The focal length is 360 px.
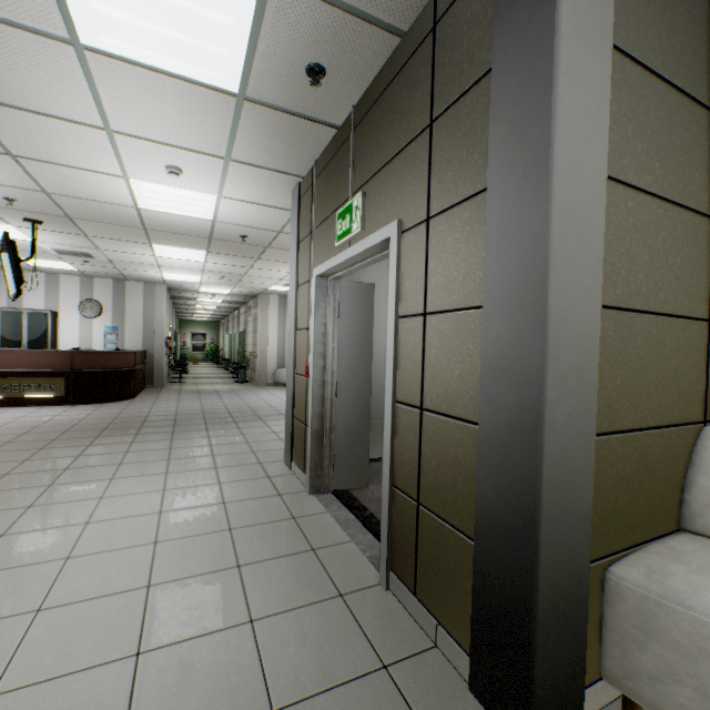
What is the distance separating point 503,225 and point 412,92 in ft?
3.98

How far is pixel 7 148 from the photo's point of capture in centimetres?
353

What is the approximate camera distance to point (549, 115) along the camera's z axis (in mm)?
1210

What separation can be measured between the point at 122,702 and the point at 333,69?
352 cm

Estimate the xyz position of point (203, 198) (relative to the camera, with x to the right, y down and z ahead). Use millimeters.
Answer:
(-1943, -2014, 4555)

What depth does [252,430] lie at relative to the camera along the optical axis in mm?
5906

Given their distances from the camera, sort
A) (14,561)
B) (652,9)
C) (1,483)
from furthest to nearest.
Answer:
(1,483)
(14,561)
(652,9)

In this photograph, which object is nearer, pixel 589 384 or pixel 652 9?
pixel 589 384

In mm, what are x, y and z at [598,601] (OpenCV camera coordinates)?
(977, 990, 1424)

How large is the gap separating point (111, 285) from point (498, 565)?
12.5 metres

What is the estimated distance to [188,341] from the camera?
91.5ft

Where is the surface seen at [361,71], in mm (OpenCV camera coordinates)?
(41, -1917, 2400)

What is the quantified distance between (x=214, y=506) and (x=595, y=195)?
3.37 metres

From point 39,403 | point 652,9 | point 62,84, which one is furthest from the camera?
point 39,403

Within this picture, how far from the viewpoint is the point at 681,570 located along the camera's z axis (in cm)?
133

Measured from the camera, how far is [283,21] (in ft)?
6.72

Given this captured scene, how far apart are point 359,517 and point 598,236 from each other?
2.60 meters

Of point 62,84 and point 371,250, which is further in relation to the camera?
point 62,84

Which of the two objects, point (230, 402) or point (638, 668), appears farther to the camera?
point (230, 402)

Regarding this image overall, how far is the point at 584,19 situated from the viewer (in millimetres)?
1241

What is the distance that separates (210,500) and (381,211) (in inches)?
112

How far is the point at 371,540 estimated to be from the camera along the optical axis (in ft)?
8.63

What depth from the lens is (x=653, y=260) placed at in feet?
5.00
